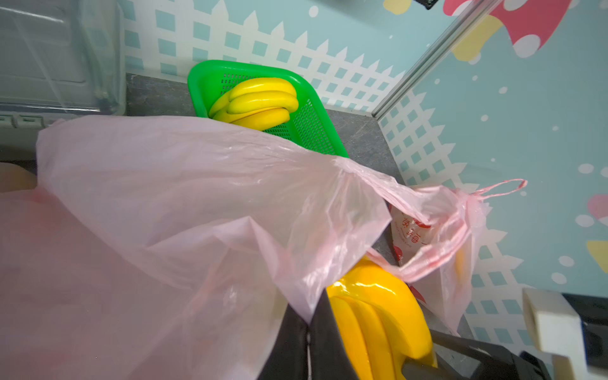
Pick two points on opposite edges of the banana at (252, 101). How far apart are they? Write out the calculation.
Physical span ≈ 14.1 cm
Opposite edges: (229, 102), (297, 101)
Span in pixels = √((297 - 229)² + (102 - 101)²) = 68 px
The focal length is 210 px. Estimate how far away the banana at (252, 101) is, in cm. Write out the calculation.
Depth = focal length × physical span / span in pixels = 210 × 14.1 / 68 = 43.5 cm
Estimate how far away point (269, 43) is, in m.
0.488
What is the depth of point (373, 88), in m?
0.711
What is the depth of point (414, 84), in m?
0.706
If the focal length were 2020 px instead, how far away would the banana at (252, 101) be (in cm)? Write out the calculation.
Depth = focal length × physical span / span in pixels = 2020 × 14.1 / 68 = 418.9 cm
